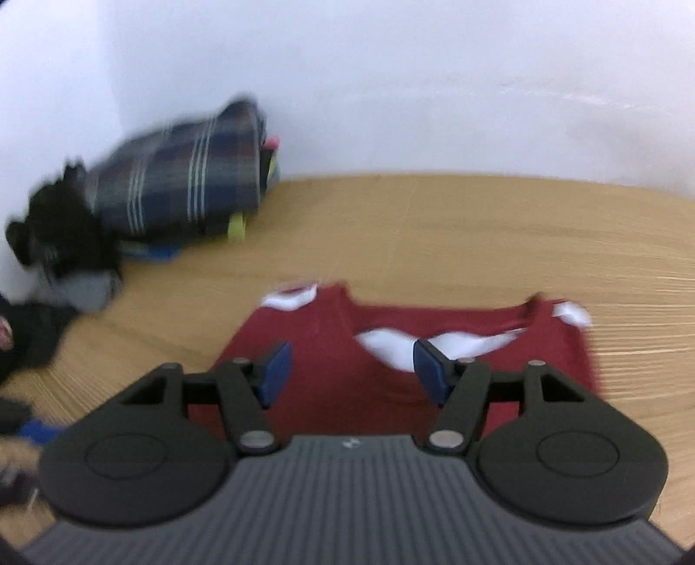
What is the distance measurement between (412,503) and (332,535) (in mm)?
14

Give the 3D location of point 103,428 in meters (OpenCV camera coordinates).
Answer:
(-0.059, 0.030, 0.054)

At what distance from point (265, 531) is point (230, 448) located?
24 mm

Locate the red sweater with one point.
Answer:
(343,369)

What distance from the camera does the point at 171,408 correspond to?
0.226 feet

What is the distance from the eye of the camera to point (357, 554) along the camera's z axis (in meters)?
0.036

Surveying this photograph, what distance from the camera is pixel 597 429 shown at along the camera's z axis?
0.055 meters

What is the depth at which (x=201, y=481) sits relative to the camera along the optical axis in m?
0.047

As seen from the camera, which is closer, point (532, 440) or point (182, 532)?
point (182, 532)

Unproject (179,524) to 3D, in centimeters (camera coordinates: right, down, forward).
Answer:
(-2.8, 3.6, 3.7)

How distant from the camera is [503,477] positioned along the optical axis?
0.048m

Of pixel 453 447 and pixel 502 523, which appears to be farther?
pixel 453 447

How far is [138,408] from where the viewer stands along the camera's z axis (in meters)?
0.063

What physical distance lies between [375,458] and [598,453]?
48 millimetres

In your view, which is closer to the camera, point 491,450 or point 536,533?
point 536,533

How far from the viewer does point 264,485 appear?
0.048m

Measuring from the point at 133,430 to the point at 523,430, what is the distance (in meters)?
0.087

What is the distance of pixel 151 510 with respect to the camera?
0.039 meters
